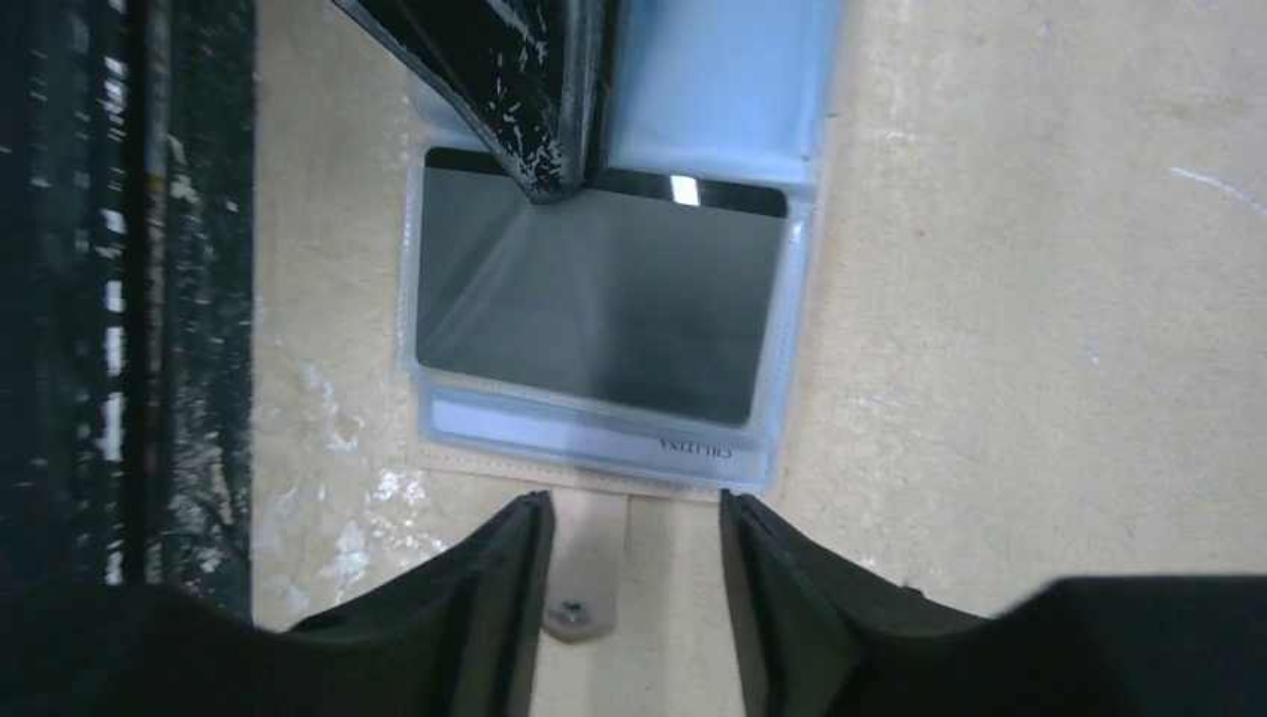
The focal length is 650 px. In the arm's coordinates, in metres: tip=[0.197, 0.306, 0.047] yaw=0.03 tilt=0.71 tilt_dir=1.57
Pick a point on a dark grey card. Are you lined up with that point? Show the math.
Dark grey card: at (598, 306)
Going straight down, the gripper lands at: (635, 447)
Error right in the picture ≈ -0.010 m
Error up in the picture ≈ 0.039 m
Picture right, in the arm's axes = (cos(yaw), sin(yaw)) = (cos(0.03), sin(0.03)) = (1.000, 0.030)
Picture up, in the arm's axes = (-sin(yaw), cos(yaw)) = (-0.030, 1.000)
Move = error right · picture right + error up · picture up = -0.010 · (1.000, 0.030) + 0.039 · (-0.030, 1.000) = (-0.011, 0.039) m
Goal = tip + move = (0.197, 0.306) + (-0.011, 0.039) = (0.186, 0.345) m
Distance to move = √((-0.011)² + 0.039²) = 0.041 m
Lined up (within 0.02 m)? 0.041 ≥ 0.02, so no
